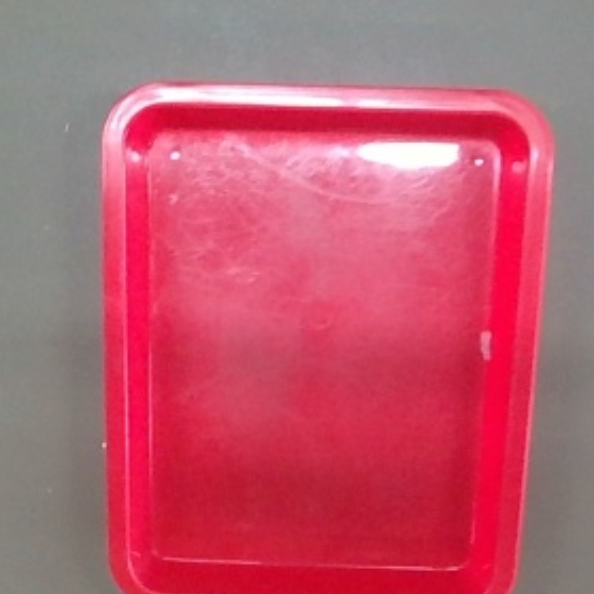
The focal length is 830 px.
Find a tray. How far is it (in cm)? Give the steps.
Pixel: (322, 350)
Edges: (104, 348), (537, 357)
Size in pixels = √((537 - 104)² + (357 - 348)²) = 433 px
True size ≈ 26.7 cm
Distance from the camera = focal length · true size / size in pixels = 830 · 26.7 / 433 = 51.2 cm
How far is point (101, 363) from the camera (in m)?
0.54
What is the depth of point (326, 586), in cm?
55.0
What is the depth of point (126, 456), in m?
0.53
